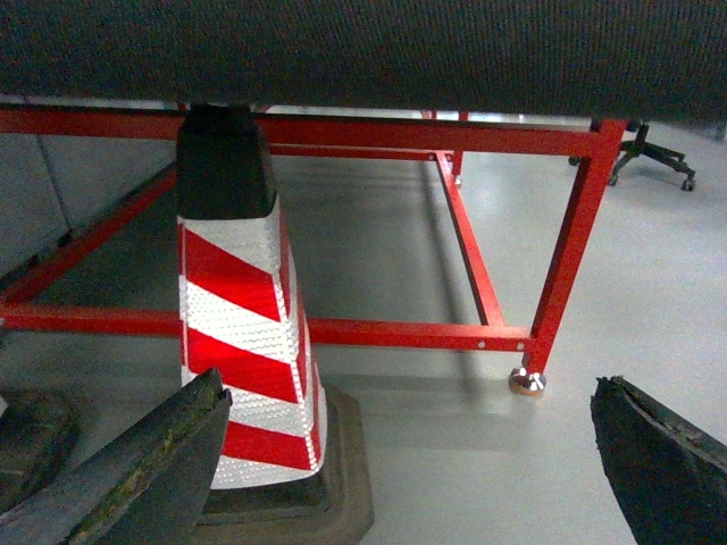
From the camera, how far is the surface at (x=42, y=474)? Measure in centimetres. 73.8 centimetres
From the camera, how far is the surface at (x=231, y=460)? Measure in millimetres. 639 millimetres
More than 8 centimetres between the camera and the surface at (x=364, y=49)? yes
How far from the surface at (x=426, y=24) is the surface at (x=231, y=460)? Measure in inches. 25.7 inches
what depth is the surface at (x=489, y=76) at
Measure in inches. 4.6 inches
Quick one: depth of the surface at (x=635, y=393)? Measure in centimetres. 9.5 centimetres
